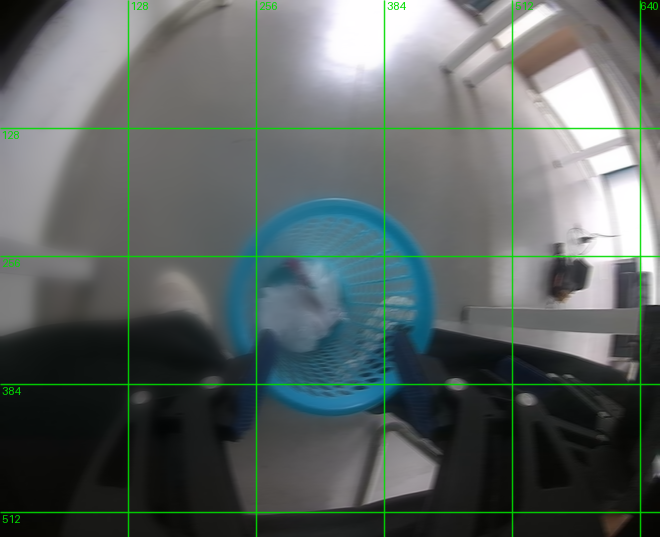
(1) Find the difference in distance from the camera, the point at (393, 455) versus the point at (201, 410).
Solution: approx. 49.8 centimeters
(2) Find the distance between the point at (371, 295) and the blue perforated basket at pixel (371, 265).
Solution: approx. 6.5 centimeters
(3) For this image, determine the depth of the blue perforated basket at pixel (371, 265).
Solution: approx. 42.1 centimeters
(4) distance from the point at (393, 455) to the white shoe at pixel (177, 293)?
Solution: approx. 67.0 centimeters
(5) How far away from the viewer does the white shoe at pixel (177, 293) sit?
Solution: approx. 38.7 centimeters
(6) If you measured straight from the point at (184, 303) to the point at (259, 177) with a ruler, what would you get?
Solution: approx. 31.0 centimeters
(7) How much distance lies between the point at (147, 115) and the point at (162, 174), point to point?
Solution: approx. 20.9 centimeters
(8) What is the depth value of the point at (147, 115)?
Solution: approx. 41.7 centimeters
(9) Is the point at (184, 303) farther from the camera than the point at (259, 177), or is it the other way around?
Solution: the point at (259, 177)
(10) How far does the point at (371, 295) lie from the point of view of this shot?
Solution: approx. 45.7 centimeters
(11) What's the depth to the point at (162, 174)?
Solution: approx. 43.7 centimeters
